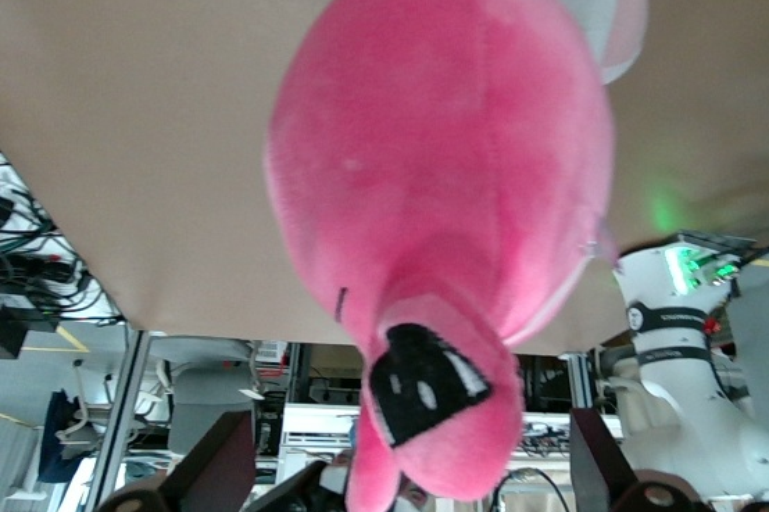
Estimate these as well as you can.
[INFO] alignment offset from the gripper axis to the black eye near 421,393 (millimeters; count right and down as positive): 3, -7
